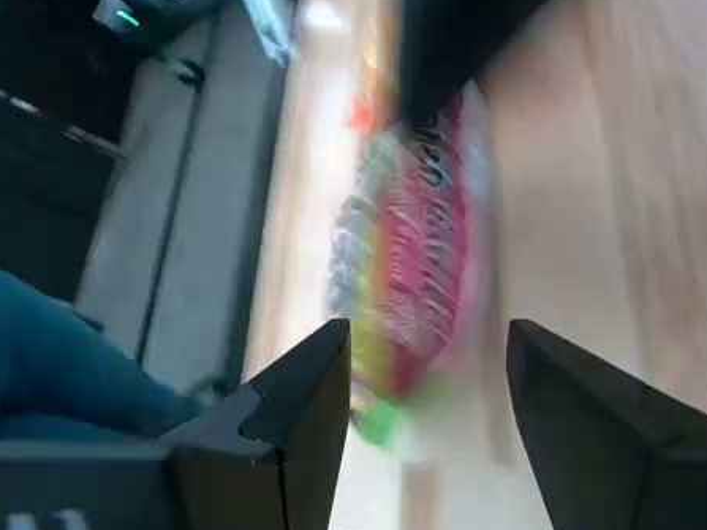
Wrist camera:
Input: How much space is there between your fingertips and the blurred packet seen at (415,268)? Round it.
Output: 3 centimeters
